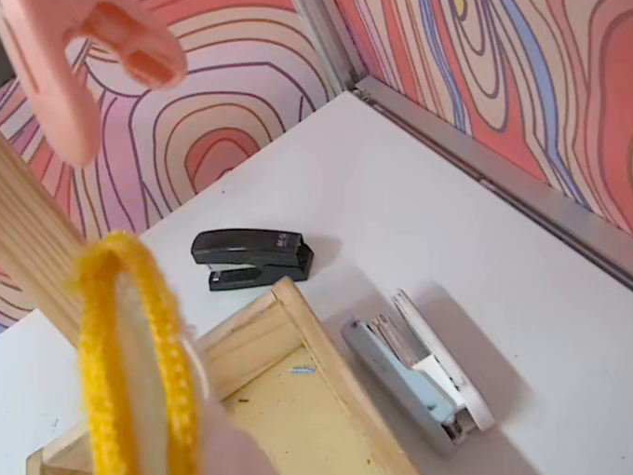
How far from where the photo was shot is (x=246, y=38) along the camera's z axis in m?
0.73

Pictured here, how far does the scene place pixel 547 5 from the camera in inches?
16.16

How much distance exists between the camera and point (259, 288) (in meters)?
0.57

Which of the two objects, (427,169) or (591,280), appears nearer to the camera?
(591,280)

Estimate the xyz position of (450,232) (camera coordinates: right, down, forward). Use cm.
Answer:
(9.6, -0.6, 51.7)

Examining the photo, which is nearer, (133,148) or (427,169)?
(427,169)

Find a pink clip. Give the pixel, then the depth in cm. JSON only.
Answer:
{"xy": [53, 4], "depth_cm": 10.6}

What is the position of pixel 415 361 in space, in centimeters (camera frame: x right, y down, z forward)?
(5.5, 7.0, 41.8)

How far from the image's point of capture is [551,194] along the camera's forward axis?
0.53 meters

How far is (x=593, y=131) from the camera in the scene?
0.44m

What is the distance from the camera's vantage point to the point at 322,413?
44.3 centimetres

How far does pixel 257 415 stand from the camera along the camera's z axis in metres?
0.46

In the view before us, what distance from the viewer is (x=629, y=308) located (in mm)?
418

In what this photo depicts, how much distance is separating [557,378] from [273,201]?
320 millimetres

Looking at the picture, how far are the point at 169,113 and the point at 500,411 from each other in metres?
0.49

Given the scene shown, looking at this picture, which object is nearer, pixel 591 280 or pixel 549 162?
pixel 591 280

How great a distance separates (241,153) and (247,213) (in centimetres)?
16.4

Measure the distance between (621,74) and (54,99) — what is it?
36.2cm
